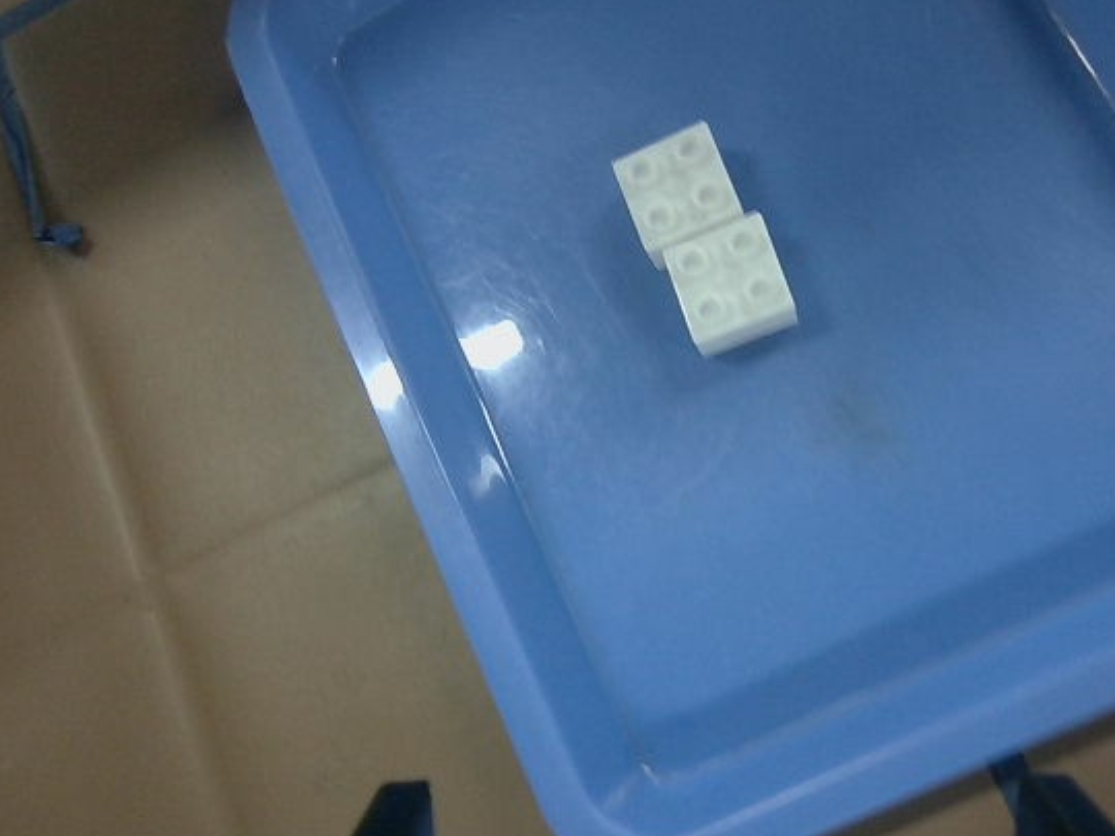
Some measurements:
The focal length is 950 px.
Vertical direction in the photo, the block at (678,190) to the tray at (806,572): down.
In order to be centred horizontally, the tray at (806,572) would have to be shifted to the left.
